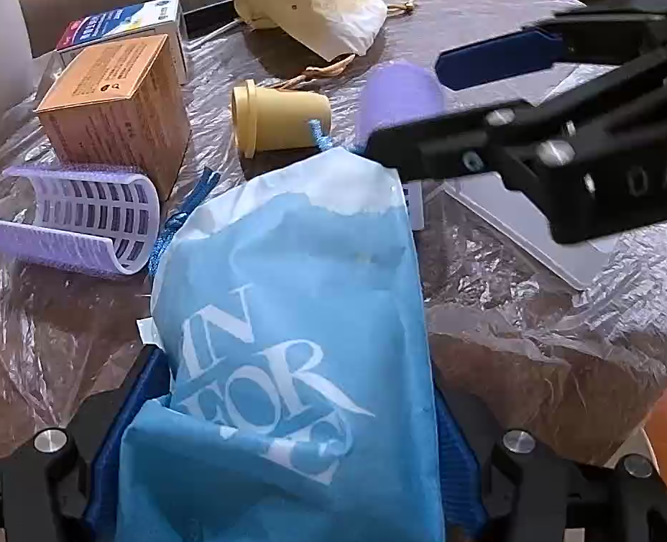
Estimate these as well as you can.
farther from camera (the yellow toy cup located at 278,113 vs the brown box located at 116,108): yellow toy cup
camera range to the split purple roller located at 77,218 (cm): 16.0
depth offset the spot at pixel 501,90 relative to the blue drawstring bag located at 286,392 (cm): 16.9
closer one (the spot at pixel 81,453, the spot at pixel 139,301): spot at pixel 81,453
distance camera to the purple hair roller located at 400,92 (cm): 14.7
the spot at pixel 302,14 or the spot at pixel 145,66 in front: spot at pixel 145,66
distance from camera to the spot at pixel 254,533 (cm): 7.1
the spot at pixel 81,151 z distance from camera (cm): 15.4
